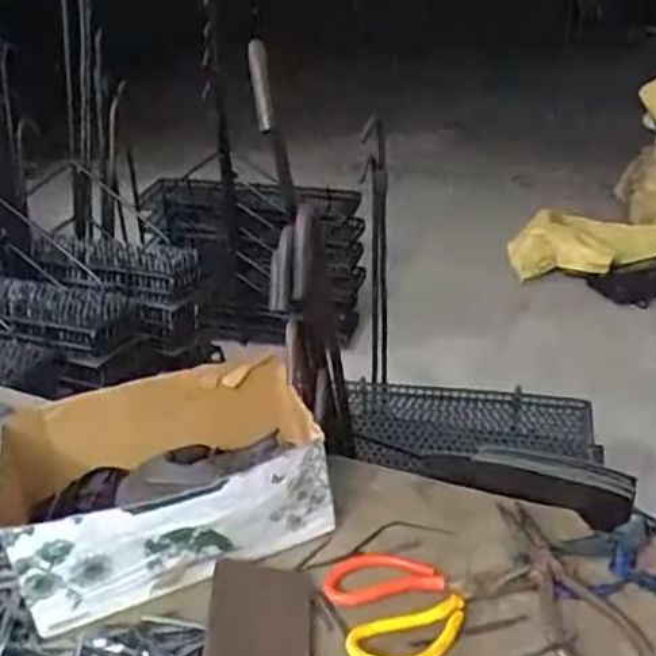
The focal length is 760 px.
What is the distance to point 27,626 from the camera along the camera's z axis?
2.099 ft

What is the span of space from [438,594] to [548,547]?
0.387 feet

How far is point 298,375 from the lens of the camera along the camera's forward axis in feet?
2.430

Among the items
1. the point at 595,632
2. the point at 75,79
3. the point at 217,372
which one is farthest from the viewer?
the point at 75,79

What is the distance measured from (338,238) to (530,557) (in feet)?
5.041

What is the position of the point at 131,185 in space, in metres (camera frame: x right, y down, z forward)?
(-0.453, -0.328, 1.756)

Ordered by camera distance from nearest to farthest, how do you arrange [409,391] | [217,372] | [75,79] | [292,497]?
[292,497], [217,372], [409,391], [75,79]

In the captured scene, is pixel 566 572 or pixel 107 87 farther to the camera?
pixel 107 87

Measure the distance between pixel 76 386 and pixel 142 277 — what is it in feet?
0.874

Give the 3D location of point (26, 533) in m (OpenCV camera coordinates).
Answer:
(-0.237, 0.162, 0.596)

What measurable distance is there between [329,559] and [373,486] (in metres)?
0.098

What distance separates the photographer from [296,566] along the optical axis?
69.6 centimetres

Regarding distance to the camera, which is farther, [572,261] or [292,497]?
[572,261]

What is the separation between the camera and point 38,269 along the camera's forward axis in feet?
4.969

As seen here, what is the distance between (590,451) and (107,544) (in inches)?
25.84

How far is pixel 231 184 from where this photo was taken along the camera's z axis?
7.770ft

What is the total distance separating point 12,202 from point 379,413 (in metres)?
0.870

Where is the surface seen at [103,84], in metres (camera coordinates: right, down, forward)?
(-0.497, -0.539, 1.680)

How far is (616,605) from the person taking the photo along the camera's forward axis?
0.623m

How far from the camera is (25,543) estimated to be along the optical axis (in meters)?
0.601

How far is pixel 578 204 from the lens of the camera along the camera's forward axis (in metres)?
2.390

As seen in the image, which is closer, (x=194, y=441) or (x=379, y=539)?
(x=379, y=539)

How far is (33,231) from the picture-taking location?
149.7 cm
